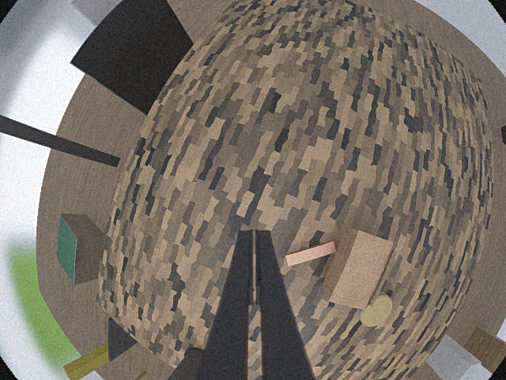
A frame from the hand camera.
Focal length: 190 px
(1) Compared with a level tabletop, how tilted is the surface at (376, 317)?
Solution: 0°
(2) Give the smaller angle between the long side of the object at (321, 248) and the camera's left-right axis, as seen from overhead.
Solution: 16°
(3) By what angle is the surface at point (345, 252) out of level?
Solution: 90°
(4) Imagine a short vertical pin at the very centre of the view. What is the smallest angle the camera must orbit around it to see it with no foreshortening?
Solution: 78°
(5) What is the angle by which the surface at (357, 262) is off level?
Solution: 0°
